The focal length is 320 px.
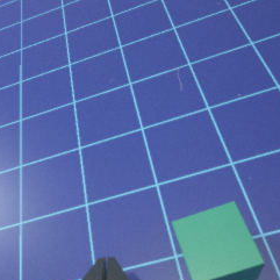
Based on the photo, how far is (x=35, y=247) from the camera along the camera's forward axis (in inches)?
8.82

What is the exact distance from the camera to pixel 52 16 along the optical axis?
404mm

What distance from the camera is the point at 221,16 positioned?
0.331 m

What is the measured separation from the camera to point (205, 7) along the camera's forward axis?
1.132 feet

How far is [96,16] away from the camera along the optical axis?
38.1cm

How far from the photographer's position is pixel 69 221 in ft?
0.760

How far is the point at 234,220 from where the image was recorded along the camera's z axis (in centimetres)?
16.9

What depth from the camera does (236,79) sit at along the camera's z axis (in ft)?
0.915

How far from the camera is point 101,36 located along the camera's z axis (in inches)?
14.08
